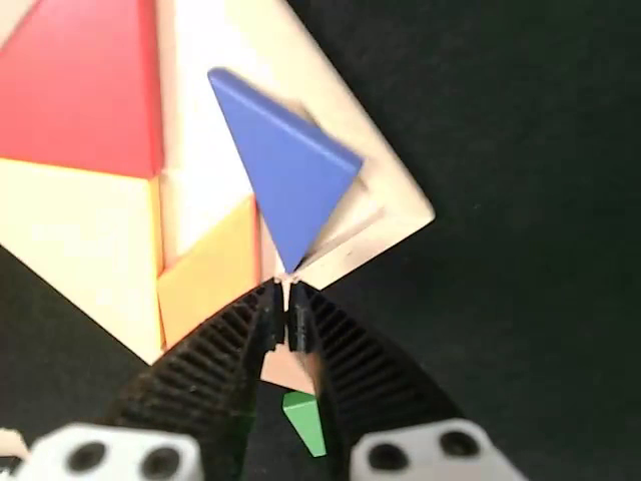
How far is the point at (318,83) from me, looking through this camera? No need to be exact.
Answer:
Approximately 13cm.
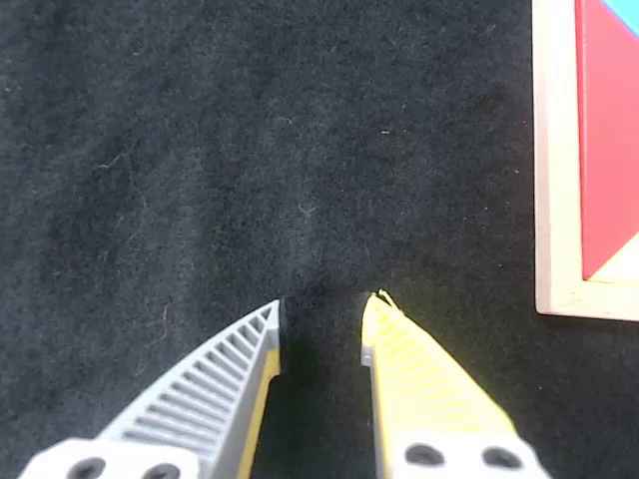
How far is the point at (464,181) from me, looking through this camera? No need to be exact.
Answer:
Approximately 14cm.
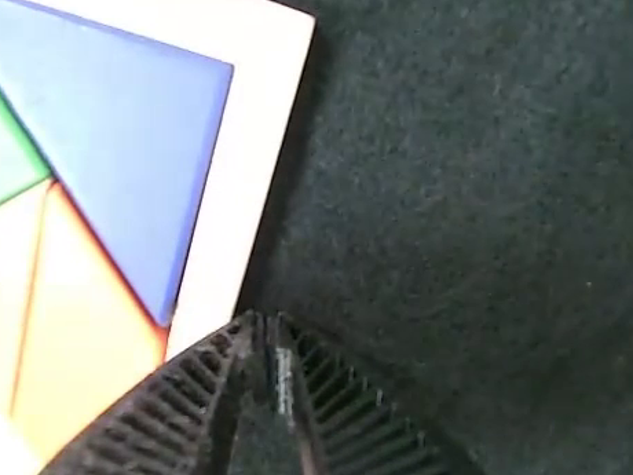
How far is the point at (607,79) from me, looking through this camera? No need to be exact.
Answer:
Approximately 11cm.
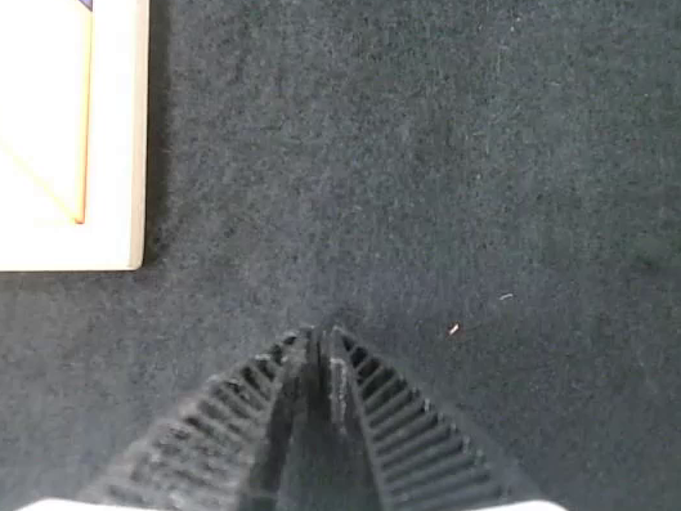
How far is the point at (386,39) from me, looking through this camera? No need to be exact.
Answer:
Approximately 14cm.
